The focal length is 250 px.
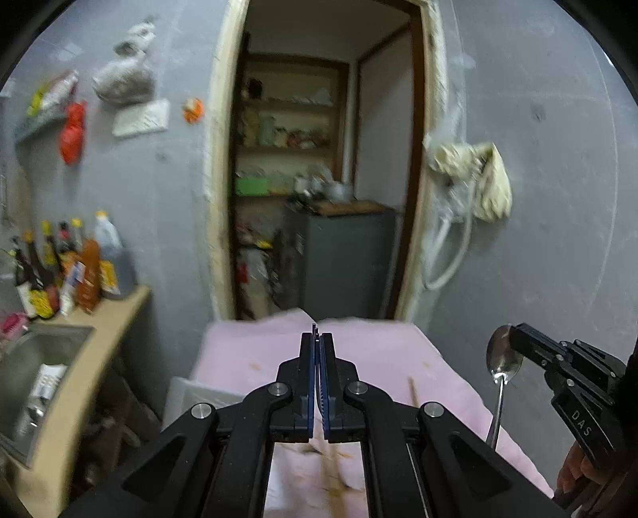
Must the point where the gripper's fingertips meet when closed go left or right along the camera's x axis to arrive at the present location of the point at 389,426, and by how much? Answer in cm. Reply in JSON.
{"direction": "right", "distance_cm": 2.2}

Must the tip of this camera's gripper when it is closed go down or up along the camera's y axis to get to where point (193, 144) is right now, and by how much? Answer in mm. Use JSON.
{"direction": "up", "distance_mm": 393}

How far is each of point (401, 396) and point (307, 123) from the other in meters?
2.05

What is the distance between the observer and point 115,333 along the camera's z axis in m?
0.42

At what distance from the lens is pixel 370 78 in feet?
4.20

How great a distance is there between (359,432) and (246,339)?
1.393 ft

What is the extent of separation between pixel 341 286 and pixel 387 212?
1.480ft

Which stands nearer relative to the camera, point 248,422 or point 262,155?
point 248,422

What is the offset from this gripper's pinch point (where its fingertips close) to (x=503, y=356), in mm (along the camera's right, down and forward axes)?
(159, 32, 25)

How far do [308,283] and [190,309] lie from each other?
0.61m

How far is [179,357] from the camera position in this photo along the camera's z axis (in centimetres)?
76.9

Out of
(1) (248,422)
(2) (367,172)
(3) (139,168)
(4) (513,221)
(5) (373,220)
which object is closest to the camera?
(1) (248,422)

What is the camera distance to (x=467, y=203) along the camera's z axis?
63.2cm

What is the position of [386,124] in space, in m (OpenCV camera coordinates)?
(0.427, -0.917, 1.220)

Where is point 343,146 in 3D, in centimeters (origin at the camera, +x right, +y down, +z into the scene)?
(22.1, -103.9, 172.9)

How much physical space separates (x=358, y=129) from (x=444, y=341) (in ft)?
5.14

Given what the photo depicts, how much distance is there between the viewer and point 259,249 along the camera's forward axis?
1824 millimetres

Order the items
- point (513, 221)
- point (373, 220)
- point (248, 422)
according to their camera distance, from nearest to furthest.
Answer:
point (248, 422)
point (513, 221)
point (373, 220)

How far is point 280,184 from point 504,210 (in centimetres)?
163.1

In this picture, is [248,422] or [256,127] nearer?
[248,422]

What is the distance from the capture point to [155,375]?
0.76 meters

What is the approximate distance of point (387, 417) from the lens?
6.4 centimetres

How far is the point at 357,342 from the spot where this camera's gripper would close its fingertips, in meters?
0.39

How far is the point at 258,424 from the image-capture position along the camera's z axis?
0.202ft

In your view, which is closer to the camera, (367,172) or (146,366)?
(146,366)

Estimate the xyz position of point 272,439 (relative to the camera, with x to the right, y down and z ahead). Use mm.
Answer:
(-13, 50, 63)

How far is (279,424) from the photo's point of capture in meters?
0.07
